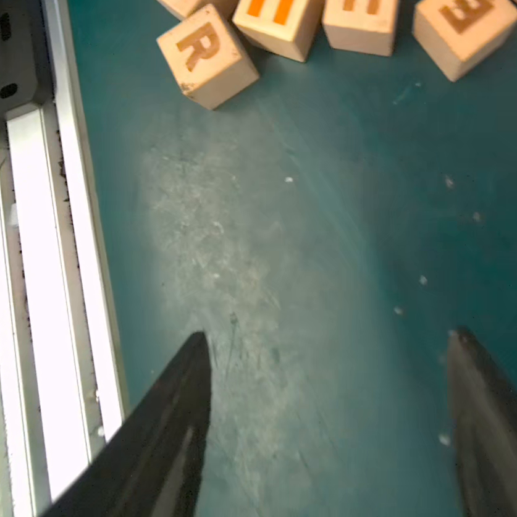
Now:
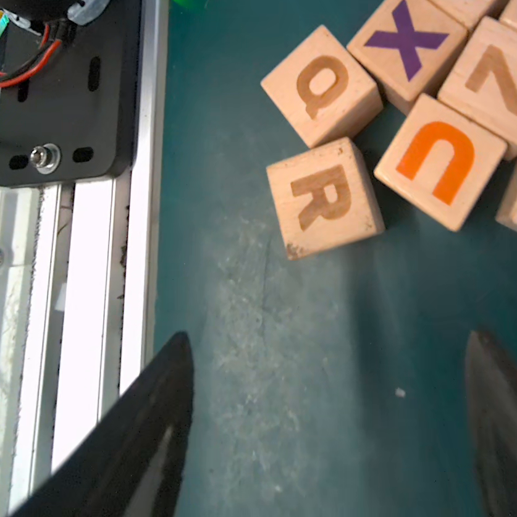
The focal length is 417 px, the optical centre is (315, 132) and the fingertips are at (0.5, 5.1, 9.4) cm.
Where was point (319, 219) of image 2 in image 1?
[200, 61]
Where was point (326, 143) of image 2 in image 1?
[196, 11]
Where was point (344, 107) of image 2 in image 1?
out of view
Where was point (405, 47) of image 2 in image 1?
out of view
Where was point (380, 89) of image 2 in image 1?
out of view
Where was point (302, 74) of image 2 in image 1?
out of view
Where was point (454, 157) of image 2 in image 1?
out of view
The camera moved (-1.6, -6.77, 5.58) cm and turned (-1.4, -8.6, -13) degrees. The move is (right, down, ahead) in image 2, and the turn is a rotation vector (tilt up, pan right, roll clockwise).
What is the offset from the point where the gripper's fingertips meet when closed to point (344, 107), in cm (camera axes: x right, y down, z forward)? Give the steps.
Same point in image 1: out of view, so can't triangulate
Depth by eye ≈ 14.0 cm
Right of the camera = (x − centre x) × depth ÷ focal length = (344 − 315) × 14.0 ÷ 417 = 1.0 cm
Down from the camera = (y − centre y) × depth ÷ focal length = (107 − 132) × 14.0 ÷ 417 = -0.8 cm
Offset = (right, down, depth) − fingertips = (1.0, -0.8, 14.0) − (0.5, 5.1, 9.4) = (0.5, -5.9, 4.6) cm
If I closed now, would that point be between the fingertips? no
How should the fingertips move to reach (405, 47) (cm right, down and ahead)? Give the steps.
Same point in image 1: out of view, so can't triangulate
Depth by eye ≈ 14.1 cm
Right of the camera ≈ 3.0 cm
Down from the camera ≈ -2.7 cm
Offset = (right, down, depth) − fingertips = (3.0, -2.7, 14.1) − (0.5, 5.1, 9.4) = (2.5, -7.8, 4.7) cm
If I closed now, would that point be between the fingertips? no
